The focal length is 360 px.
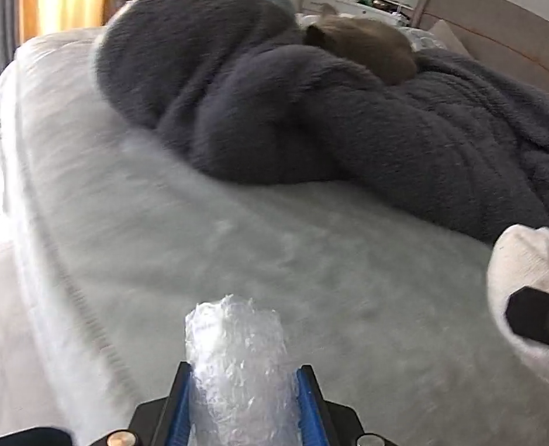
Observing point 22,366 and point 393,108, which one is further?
point 22,366

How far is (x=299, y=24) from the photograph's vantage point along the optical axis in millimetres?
383

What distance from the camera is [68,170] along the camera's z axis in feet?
0.935

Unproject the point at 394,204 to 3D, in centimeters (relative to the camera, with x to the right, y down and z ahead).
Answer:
(12.3, -2.1, 35.6)

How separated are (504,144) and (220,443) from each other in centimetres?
50.2

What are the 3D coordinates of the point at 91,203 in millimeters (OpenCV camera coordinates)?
(-139, -19, 251)

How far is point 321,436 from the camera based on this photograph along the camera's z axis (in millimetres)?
75

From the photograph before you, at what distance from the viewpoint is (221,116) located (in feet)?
0.888

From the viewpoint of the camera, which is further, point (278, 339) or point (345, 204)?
point (345, 204)

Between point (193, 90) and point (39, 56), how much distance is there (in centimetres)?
57.2

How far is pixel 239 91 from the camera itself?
0.262 metres

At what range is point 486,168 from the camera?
0.345m

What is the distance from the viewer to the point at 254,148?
0.946ft

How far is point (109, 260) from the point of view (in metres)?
0.207

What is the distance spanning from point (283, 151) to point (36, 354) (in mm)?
592

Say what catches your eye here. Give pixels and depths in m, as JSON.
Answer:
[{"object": "bunched dark grey fleece blanket", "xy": [365, 130], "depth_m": 0.288}, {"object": "brown animal", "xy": [365, 42], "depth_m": 0.410}, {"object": "pale bed sheet", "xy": [248, 224], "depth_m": 0.260}, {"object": "white cloth", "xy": [538, 262], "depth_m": 0.113}]

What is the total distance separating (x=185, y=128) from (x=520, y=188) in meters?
0.370

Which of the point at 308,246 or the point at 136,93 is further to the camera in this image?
the point at 136,93
